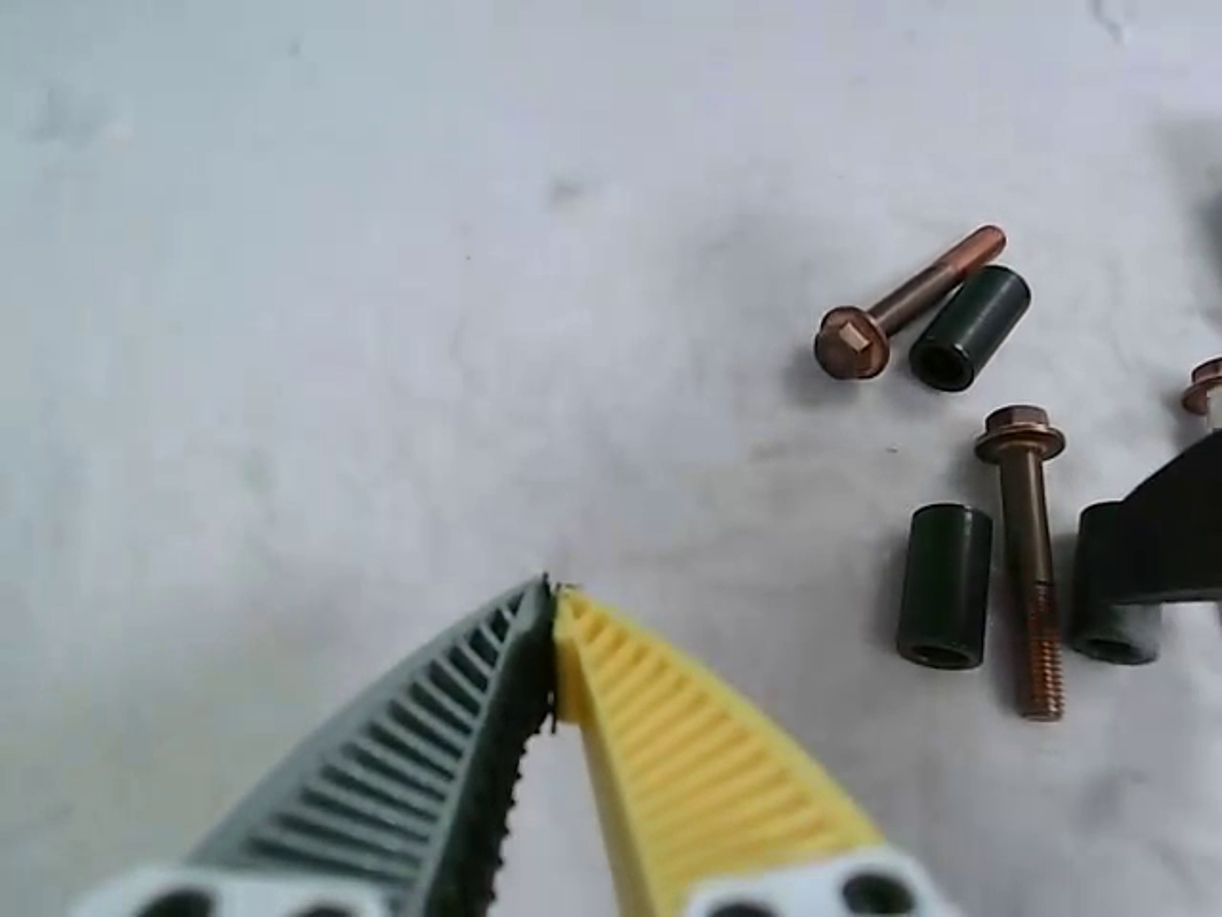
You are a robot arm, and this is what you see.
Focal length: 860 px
[request] how long the sleeve is? Answer in inches. Answer in JSON.
[reply] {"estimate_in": 1.5}
[request] Before I pick it up, is the sleeve wider than 1.7 inches? Answer in JSON.
[reply] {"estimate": false}
